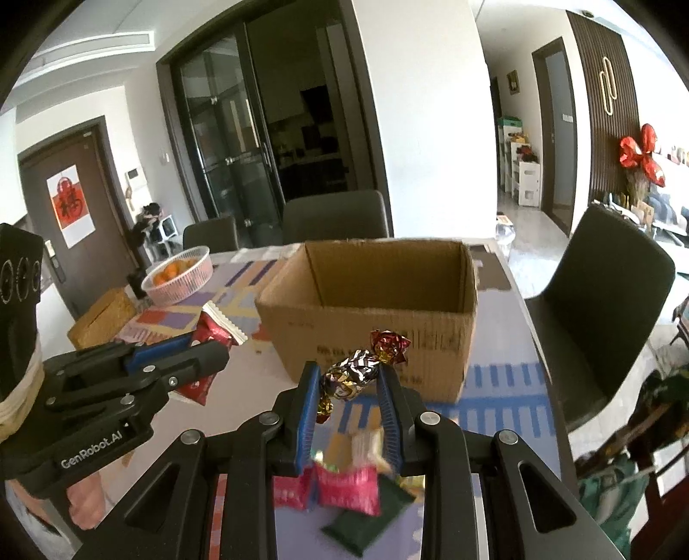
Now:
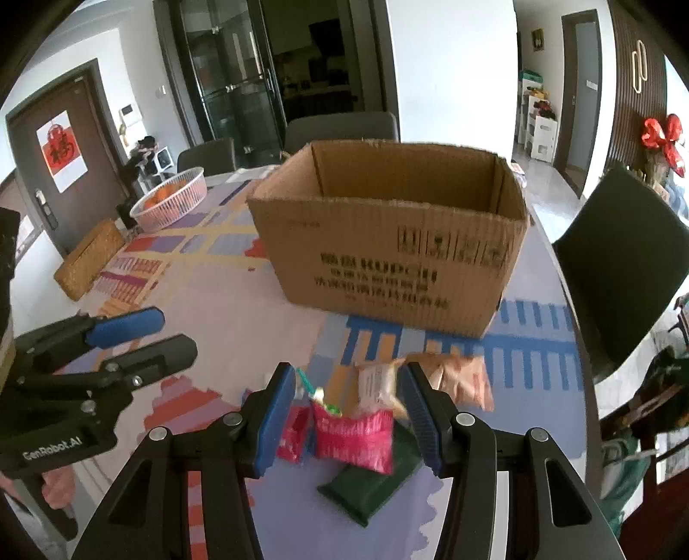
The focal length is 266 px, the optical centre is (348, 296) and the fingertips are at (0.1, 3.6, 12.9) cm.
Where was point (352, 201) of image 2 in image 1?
[337, 310]
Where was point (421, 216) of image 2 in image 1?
[389, 319]
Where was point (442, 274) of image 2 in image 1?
[412, 359]
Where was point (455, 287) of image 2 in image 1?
[424, 367]
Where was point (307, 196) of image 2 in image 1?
[302, 305]
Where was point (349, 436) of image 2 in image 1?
[343, 486]
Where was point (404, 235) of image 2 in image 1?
[377, 332]
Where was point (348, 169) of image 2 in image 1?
[337, 265]
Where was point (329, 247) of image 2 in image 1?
[322, 342]
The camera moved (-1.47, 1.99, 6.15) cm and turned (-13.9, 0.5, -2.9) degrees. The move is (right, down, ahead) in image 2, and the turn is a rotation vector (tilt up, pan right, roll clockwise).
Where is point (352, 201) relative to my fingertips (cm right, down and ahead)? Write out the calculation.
In image 1: (337, 310)
Lens distortion: too large to triangulate
Depth ≈ 17.8 cm
Right of the camera ≈ 0.3 cm
Down from the camera ≈ -6.7 cm
Offset = (right, down, depth) − fingertips = (0.3, -6.7, 17.8) − (0.1, 3.6, 12.9) = (0.2, -10.3, 4.9) cm
Is that point where the fingertips would close? no
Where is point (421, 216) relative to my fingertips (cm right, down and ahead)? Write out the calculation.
In image 1: (389, 319)
Lens distortion: too large to triangulate
Depth ≈ 16.7 cm
Right of the camera ≈ 4.9 cm
Down from the camera ≈ -5.4 cm
Offset = (right, down, depth) − fingertips = (4.9, -5.4, 16.7) − (0.1, 3.6, 12.9) = (4.8, -9.0, 3.8) cm
Is that point where the fingertips would close? no
